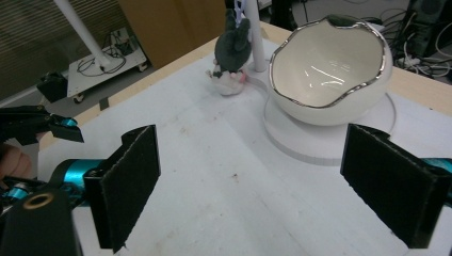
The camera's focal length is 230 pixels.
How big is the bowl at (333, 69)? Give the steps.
Real size ≈ 12.4 cm
Edges: (331, 24), (331, 125)
Size in the image = 125 - 24 = 101 px
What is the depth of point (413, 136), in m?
0.271
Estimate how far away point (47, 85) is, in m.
1.850
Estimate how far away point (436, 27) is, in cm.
115.0
